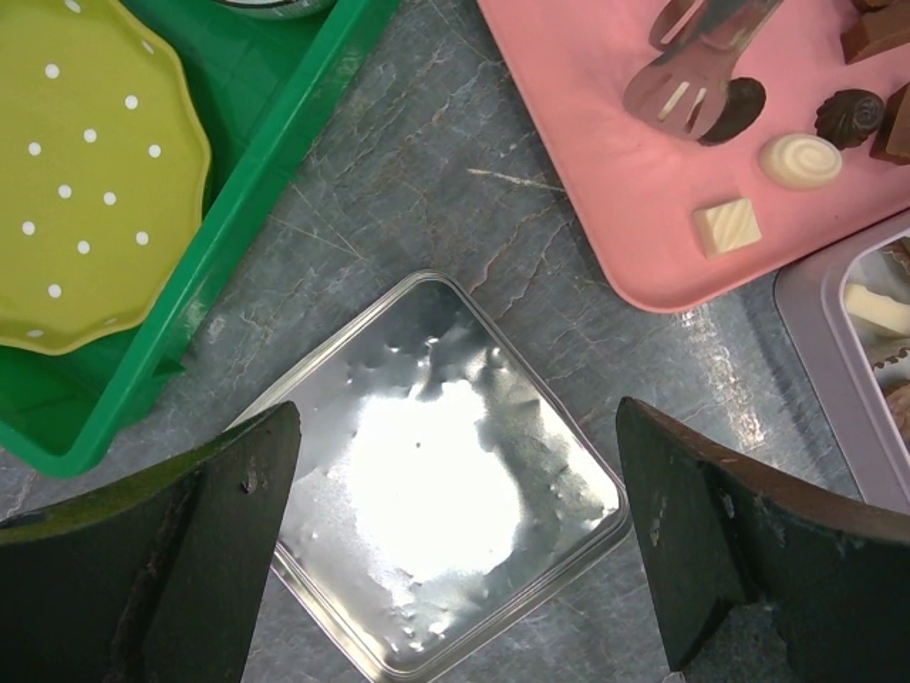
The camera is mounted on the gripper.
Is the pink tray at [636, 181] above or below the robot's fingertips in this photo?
above
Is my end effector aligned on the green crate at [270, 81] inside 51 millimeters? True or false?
false
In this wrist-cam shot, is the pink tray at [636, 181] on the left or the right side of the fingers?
right
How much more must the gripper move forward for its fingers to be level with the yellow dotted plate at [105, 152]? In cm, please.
19.3 centimeters
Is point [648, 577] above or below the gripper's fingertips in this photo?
below
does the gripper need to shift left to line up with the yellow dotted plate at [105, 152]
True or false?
true
